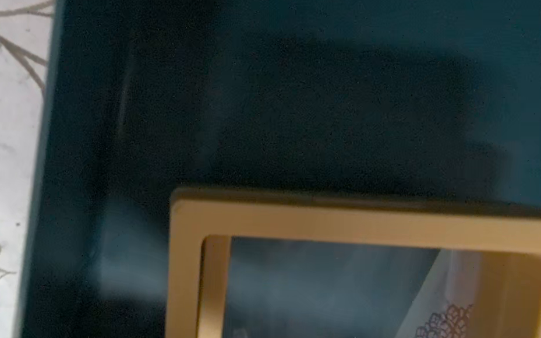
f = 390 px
Looking at the spot at pixel column 290, row 265 and the spot at pixel column 186, row 271, the camera sits closer to the spot at pixel column 186, row 271.
The camera is separated from the spot at pixel column 11, row 21 by 109 mm.
Comparing how far the spot at pixel column 261, row 102 and the spot at pixel column 534, row 326 are from the camera, the farther is the spot at pixel column 261, row 102.
